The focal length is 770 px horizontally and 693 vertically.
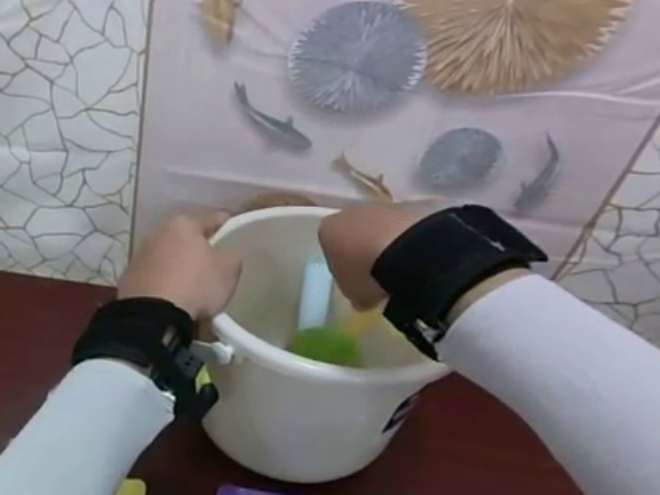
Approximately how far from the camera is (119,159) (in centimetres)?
69.0

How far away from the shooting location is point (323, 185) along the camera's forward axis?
0.694 meters

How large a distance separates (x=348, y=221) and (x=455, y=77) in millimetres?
176

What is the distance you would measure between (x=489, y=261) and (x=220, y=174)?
0.326 metres

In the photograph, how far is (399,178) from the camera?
0.681 metres

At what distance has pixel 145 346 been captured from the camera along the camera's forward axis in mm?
459

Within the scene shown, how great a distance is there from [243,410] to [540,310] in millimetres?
268

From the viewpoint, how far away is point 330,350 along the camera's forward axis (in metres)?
0.624

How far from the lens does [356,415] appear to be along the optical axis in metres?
0.584

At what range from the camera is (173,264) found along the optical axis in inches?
20.61

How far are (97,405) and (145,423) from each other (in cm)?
4.0

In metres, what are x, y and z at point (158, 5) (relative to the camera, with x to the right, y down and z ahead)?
(-0.129, -0.205, 0.583)

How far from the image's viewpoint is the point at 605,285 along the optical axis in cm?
77.3

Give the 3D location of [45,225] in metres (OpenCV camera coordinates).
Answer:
(-0.281, -0.026, 0.735)

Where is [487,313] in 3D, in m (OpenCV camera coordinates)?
(0.074, 0.036, 0.406)

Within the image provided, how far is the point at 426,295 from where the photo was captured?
1.418 feet

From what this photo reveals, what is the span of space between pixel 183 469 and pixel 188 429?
0.034 m
